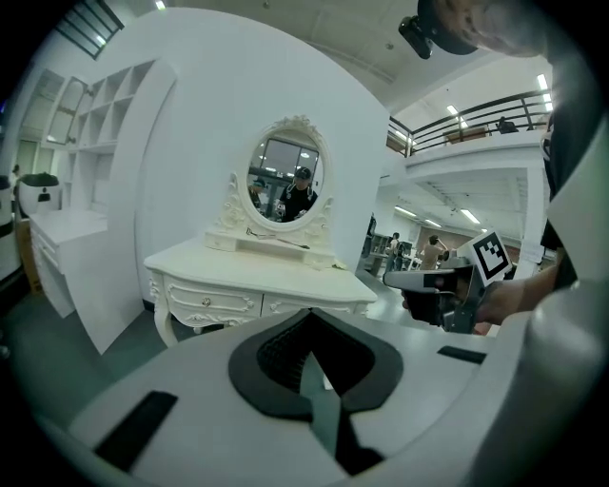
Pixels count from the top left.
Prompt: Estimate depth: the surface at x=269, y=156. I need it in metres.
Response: 0.755 metres

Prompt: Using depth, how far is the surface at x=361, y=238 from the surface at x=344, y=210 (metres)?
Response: 0.238 metres

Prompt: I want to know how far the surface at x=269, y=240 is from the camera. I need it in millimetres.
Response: 776 millimetres

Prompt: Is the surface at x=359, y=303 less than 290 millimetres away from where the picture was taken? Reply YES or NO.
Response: NO

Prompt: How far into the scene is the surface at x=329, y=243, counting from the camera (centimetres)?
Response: 90.7 centimetres

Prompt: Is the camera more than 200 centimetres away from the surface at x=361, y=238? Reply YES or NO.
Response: NO

